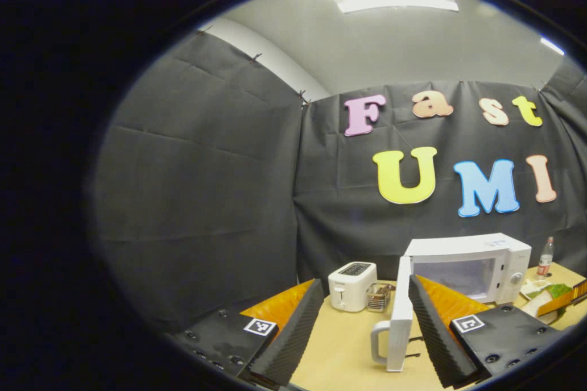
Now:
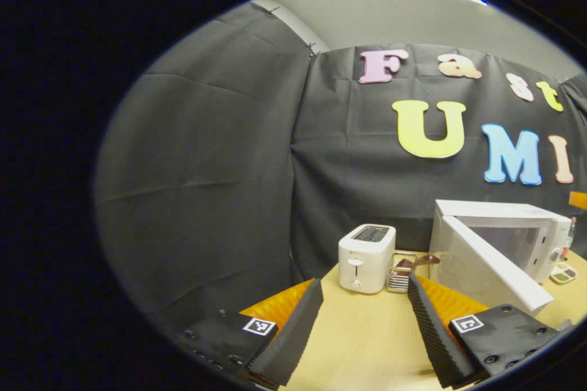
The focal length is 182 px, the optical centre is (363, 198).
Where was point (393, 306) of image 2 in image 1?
[373, 321]
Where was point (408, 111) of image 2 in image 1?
[386, 162]
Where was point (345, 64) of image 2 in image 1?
[332, 115]
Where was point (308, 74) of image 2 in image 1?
[302, 126]
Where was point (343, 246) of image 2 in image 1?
[332, 279]
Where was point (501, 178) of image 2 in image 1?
[476, 212]
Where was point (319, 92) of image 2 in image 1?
[313, 147]
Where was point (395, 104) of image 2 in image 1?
[375, 157]
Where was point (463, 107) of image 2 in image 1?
[434, 150]
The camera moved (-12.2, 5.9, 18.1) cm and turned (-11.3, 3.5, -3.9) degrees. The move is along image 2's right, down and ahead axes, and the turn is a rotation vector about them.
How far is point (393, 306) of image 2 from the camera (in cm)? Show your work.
Match in image 1: (373, 321)
Lens distortion: too large to triangulate
Depth by eye ≈ 41.9 cm
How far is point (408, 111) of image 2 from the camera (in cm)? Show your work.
Match in image 1: (386, 162)
Lens distortion: too large to triangulate
Depth by eye ≈ 76.3 cm
